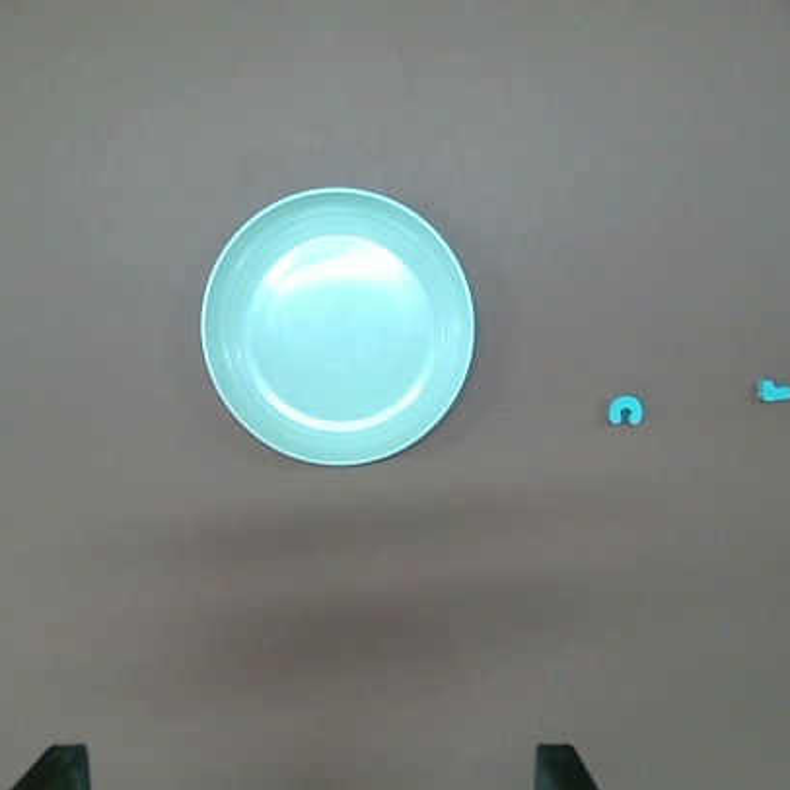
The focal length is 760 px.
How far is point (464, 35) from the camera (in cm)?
52.9
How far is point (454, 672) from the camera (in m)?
0.617
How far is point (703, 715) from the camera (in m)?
0.622
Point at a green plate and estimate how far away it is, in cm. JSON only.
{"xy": [335, 325], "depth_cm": 56.2}
